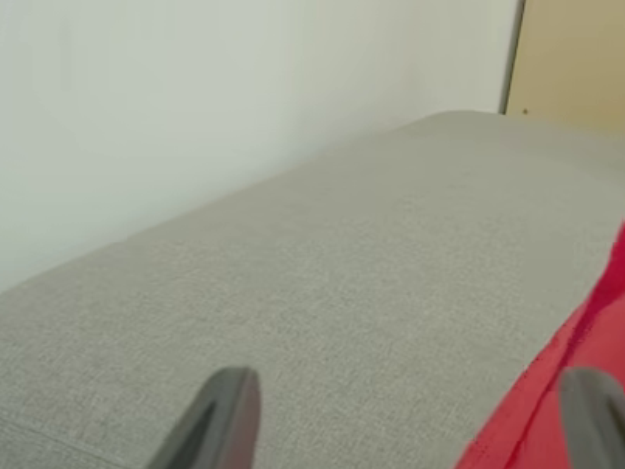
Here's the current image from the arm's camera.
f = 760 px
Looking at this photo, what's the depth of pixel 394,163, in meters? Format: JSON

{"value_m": 0.815}

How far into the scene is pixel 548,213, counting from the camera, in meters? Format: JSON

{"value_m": 0.673}

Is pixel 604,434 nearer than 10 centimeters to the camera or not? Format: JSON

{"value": true}

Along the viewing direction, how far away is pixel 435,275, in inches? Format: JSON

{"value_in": 22.0}

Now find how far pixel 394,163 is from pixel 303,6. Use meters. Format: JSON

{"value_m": 0.251}

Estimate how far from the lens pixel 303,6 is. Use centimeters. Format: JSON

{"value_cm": 93.7}

